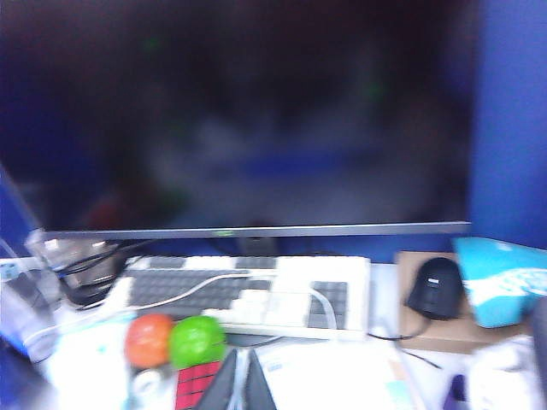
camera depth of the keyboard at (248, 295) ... 61.2 cm
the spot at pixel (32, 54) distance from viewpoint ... 44.0 cm
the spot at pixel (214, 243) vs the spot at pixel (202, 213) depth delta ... 18.1 cm
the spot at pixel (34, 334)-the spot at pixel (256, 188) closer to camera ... the spot at pixel (256, 188)
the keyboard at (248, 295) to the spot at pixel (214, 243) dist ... 14.1 cm
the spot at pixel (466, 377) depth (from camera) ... 44.4 cm
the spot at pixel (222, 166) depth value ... 47.9 cm
